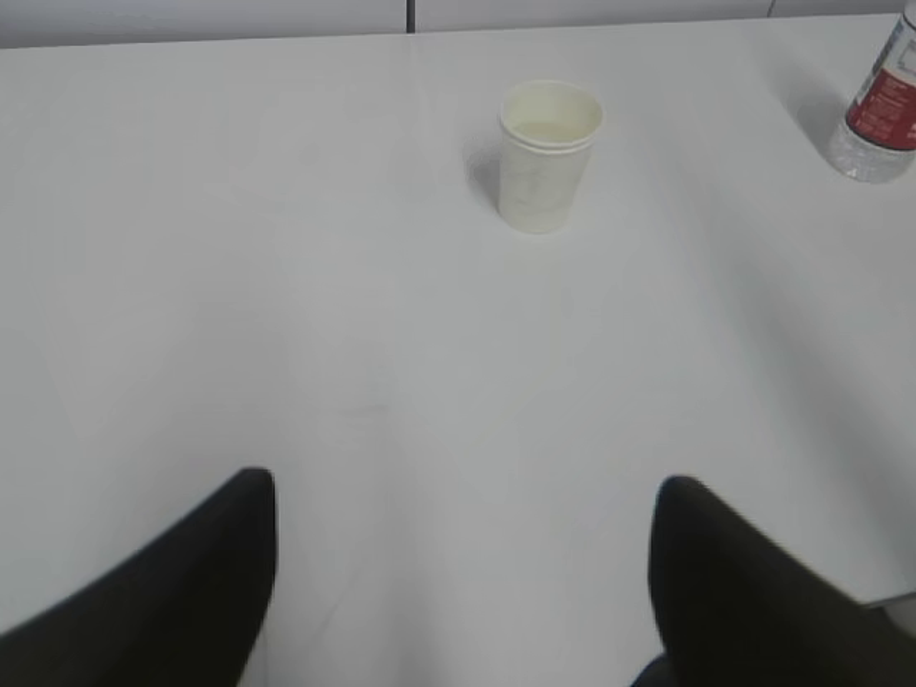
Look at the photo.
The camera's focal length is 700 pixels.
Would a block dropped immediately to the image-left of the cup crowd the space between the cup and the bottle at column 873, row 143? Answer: no
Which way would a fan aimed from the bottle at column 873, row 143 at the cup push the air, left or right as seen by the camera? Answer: left
